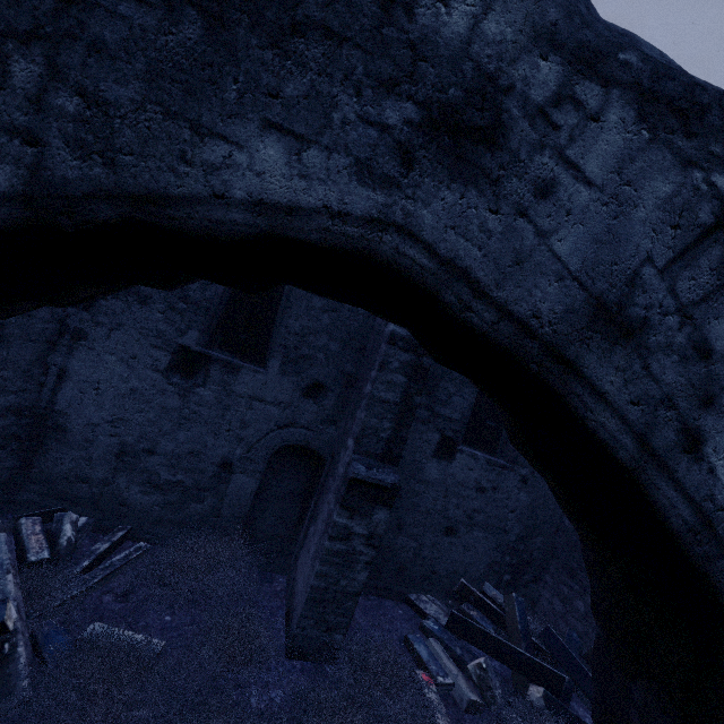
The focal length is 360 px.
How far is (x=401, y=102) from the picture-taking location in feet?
3.91

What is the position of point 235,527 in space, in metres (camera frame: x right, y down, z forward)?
(-1.84, 2.42, 5.29)

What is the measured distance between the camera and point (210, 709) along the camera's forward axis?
2.76 metres

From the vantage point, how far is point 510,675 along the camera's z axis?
199 inches

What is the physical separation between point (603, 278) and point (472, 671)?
17.3ft

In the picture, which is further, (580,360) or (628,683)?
(628,683)

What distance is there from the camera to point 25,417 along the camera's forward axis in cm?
462

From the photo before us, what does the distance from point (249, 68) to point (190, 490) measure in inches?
208

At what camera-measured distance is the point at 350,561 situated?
4.12 metres

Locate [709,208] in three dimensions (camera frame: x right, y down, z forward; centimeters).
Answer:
(127, -56, 132)

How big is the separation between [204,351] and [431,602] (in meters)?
5.24

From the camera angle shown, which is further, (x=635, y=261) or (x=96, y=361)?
(x=96, y=361)

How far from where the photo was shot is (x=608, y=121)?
4.19 ft

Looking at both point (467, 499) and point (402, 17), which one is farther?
point (467, 499)

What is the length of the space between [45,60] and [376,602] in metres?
6.59

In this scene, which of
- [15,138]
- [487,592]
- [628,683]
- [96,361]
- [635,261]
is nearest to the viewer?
[15,138]

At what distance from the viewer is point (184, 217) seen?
1148mm

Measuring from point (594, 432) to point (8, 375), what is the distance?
5947 millimetres

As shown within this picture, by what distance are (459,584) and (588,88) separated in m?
6.42

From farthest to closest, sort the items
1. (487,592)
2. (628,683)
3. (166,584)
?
(487,592) > (166,584) > (628,683)

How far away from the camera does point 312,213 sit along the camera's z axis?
3.88ft

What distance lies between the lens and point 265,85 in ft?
3.77

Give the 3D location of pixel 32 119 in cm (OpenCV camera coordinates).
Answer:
(-99, -73, 109)
